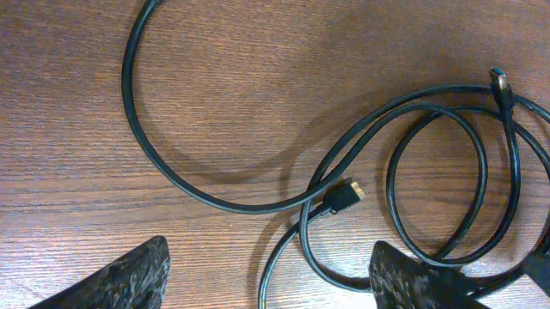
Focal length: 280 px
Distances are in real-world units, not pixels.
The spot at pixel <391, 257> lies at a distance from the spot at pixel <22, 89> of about 20 centimetres.
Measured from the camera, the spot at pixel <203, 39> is 17 centimetres away.
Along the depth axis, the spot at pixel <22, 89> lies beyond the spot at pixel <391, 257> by 7 centimetres.
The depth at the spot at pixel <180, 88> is 17 centimetres.
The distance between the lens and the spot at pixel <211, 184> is 18 centimetres.
